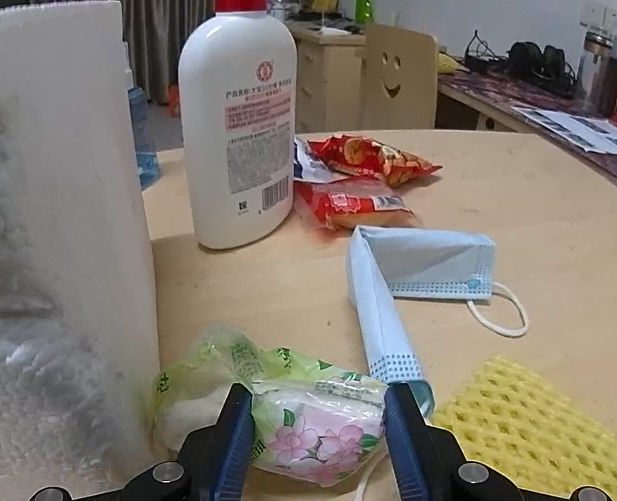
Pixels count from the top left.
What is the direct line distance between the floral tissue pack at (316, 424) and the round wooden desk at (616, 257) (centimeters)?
Best guess: 32.3 cm.
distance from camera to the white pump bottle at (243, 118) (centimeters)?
It's 21.5 cm away.
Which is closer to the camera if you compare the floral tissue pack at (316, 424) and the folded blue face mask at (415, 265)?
The floral tissue pack is in front.
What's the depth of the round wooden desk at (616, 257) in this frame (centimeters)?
Roughly 28.4 cm.
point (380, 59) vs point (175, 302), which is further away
Point (380, 59) lies farther out.
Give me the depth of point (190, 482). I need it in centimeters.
It's about 7.0 cm away.
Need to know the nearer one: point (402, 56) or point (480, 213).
Point (480, 213), it seems.
